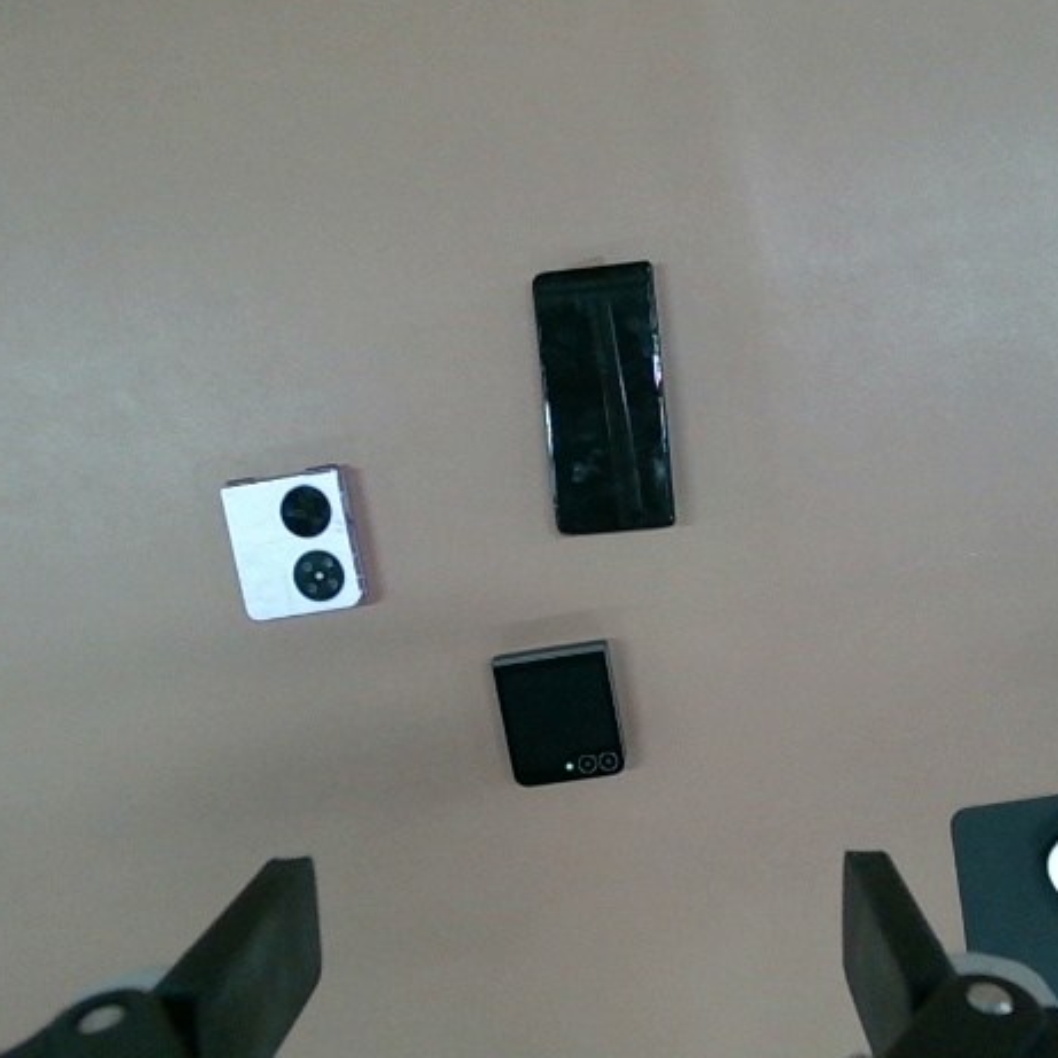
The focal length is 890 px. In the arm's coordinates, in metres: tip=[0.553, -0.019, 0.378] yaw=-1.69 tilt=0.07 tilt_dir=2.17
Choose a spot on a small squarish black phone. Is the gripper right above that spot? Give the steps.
Small squarish black phone: at (554, 691)
Where the gripper would land: (656, 554)
Error right in the picture ≈ -0.064 m
Error up in the picture ≈ -0.082 m
Picture right, in the arm's axes = (cos(yaw), sin(yaw)) = (cos(-1.69), sin(-1.69)) = (-0.119, -0.993)
Picture up, in the arm's axes = (-sin(yaw), cos(yaw)) = (0.993, -0.119)
Move = error right × picture right + error up × picture up = -0.064 × (-0.119, -0.993) + (-0.082) × (0.993, -0.119) = (-0.074, 0.073) m
New position = tip + move = (0.553, -0.019) + (-0.074, 0.073) = (0.479, 0.054) m
Length of the move = √((-0.074)² + 0.073²) = 0.104 m
Lined up (within 0.02 m)? 0.104 ≥ 0.02, so no
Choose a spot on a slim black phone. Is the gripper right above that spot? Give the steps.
Slim black phone: at (595, 313)
Where the gripper would land: (656, 554)
Error right in the picture ≈ -0.032 m
Error up in the picture ≈ 0.144 m
Picture right, in the arm's axes = (cos(yaw), sin(yaw)) = (cos(-1.69), sin(-1.69)) = (-0.119, -0.993)
Picture up, in the arm's axes = (-sin(yaw), cos(yaw)) = (0.993, -0.119)
Move = error right × picture right + error up × picture up = -0.032 × (-0.119, -0.993) + 0.144 × (0.993, -0.119) = (0.147, 0.015) m
New position = tip + move = (0.553, -0.019) + (0.147, 0.015) = (0.700, -0.004) m
Length of the move = √(0.147² + 0.015²) = 0.148 m
Lined up (within 0.02 m)? 0.148 ≥ 0.02, so no
